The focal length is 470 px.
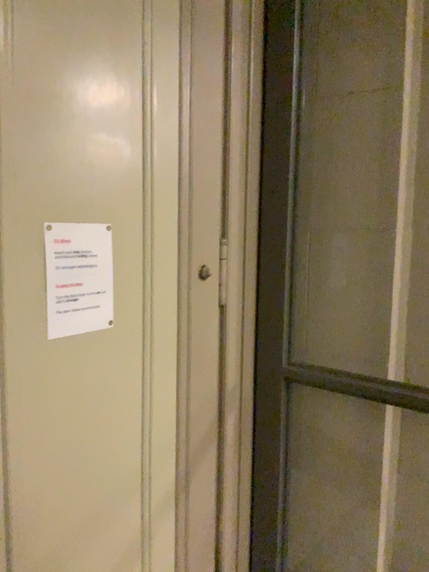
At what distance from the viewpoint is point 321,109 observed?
187 cm

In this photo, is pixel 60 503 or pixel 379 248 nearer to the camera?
pixel 60 503

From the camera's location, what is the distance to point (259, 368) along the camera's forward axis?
1.88 metres

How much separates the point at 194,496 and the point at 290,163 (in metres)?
1.25

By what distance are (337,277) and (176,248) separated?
73 centimetres

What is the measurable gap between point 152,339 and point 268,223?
0.67m

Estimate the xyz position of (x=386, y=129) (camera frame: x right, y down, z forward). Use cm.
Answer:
(64, -56, 176)

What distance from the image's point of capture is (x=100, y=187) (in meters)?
1.29

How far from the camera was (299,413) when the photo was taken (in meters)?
2.02

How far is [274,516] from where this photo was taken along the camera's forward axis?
1.98 meters

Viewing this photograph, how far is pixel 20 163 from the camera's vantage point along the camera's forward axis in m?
1.11

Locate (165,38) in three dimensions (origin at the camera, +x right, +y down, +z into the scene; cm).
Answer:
(-14, -71, 140)

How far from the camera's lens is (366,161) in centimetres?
180

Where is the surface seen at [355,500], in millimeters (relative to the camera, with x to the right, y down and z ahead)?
(572, 892, 1917)

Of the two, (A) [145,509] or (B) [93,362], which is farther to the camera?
(A) [145,509]

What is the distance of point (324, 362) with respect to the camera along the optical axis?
195 centimetres

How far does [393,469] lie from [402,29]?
171 centimetres

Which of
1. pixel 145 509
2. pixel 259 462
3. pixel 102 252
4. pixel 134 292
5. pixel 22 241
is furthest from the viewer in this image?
pixel 259 462

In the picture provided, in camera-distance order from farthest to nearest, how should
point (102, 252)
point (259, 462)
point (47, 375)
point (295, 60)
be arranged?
point (259, 462)
point (295, 60)
point (102, 252)
point (47, 375)

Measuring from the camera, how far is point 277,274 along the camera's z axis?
1.82 meters

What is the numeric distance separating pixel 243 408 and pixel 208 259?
639 mm

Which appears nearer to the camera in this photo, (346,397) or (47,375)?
(47,375)

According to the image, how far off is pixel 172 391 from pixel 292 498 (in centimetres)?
91
